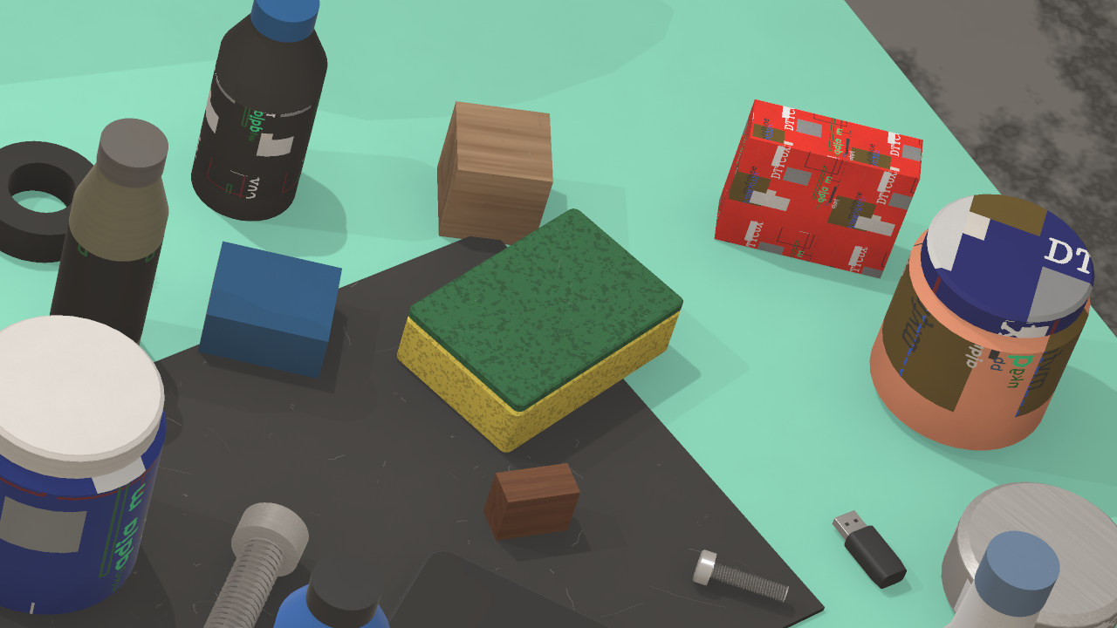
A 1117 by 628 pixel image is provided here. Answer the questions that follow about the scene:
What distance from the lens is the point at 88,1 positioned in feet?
7.14

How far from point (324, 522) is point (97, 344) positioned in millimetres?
158

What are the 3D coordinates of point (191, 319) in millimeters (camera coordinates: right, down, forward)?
(-170, 3, 2048)

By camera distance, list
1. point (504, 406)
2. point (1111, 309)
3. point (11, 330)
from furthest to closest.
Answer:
point (1111, 309) > point (504, 406) > point (11, 330)

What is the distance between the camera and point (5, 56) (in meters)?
2.14

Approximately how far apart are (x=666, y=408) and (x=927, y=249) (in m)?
0.14

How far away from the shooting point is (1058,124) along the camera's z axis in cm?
356.6

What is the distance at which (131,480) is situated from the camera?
6.093 feet

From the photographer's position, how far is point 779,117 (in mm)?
2120

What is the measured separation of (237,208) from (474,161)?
4.49 inches

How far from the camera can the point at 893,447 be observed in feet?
6.86

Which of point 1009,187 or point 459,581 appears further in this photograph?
point 1009,187

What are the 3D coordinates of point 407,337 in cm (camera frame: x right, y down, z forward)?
(-6.9, 1.1, 204.0)

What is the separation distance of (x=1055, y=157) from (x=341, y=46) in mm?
1437

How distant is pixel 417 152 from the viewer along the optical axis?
84.82 inches

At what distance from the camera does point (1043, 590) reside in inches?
68.32

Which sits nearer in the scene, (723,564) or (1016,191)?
(723,564)
